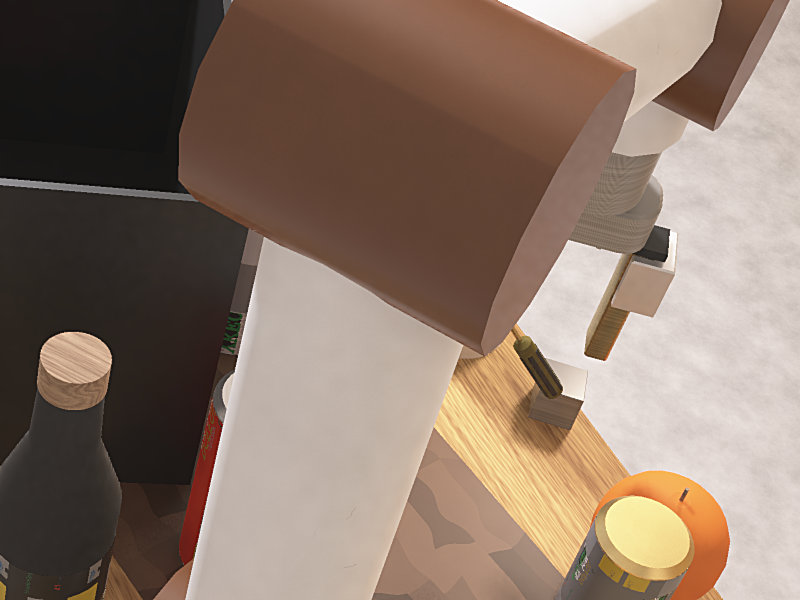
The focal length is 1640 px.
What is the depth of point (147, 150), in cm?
115.3
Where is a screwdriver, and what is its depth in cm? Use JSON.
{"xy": [537, 366], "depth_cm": 93.3}
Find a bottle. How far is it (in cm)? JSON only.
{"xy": [61, 482], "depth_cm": 72.5}
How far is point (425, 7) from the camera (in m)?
0.44
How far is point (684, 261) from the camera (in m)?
2.29
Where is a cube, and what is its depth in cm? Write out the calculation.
Location: (566, 403)
Opposite edges: (549, 423), (567, 364)
Span in the image = sqrt((567 - 549)^2 + (423 - 364)^2) = 62 px
Physical span: about 3.9 cm
Distance from the camera = focal length * physical span / span in the image = 1640 * 3.9 / 62 = 103.2 cm
